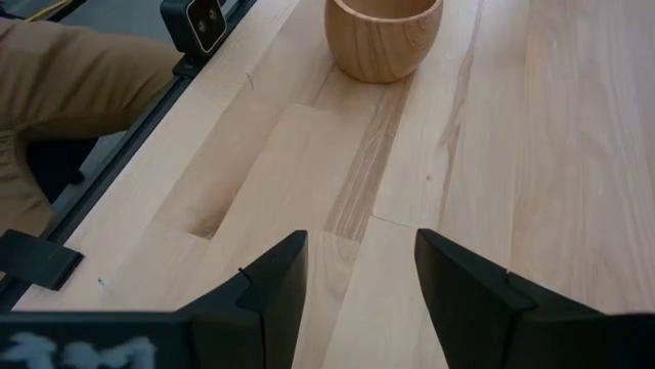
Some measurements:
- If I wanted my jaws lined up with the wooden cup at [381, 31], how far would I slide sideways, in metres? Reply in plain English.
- I need to move sideways to line up with the wooden cup at [381, 31], and the move is 0.027 metres right.
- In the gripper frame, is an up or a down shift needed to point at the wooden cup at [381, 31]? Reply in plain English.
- In the gripper's frame, pointing straight at the wooden cup at [381, 31] requires the gripper to move up.
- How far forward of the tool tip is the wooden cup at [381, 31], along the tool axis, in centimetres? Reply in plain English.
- The gripper's remaining advance to be level with the wooden cup at [381, 31] is 16.7 centimetres.
